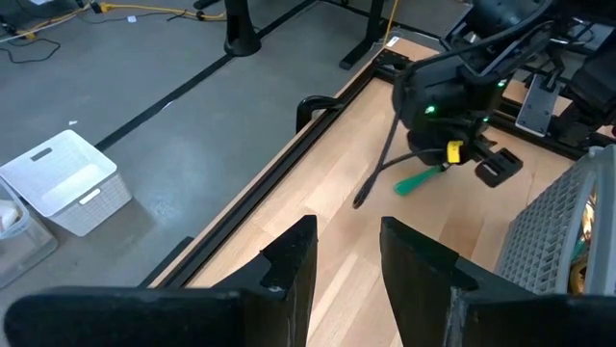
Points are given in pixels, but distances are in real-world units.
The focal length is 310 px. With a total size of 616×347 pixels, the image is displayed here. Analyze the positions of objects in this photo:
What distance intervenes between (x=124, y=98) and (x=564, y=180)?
206.8 cm

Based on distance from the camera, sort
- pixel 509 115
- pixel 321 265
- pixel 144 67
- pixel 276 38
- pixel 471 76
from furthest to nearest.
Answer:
pixel 276 38, pixel 144 67, pixel 509 115, pixel 321 265, pixel 471 76

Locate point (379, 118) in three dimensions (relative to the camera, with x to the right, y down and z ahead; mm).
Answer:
(128, -109, 578)

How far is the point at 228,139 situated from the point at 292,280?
1667 millimetres

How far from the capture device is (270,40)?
225.7 centimetres

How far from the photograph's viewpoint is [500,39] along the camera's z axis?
29.6cm

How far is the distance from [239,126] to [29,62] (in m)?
1.50

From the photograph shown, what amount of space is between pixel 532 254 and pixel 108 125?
1939 mm

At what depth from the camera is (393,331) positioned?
1.191 feet

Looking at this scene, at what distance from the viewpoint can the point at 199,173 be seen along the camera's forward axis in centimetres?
151.6

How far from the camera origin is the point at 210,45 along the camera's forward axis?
2.18 m

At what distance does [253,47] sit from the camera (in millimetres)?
2150

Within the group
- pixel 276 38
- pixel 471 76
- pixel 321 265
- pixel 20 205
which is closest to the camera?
pixel 471 76

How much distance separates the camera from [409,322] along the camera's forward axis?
0.08 metres

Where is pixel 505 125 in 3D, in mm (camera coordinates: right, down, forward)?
(356, -93, 564)

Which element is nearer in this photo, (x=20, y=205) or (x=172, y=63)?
(x=20, y=205)

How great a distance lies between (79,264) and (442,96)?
1466mm

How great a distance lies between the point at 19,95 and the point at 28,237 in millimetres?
1097

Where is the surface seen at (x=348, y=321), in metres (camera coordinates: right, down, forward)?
(0.045, 0.171, 0.368)

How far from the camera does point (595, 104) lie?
1.519ft

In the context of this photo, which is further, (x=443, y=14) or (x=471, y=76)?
(x=443, y=14)

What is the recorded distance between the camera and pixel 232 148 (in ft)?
5.30

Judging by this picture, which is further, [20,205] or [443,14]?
[443,14]
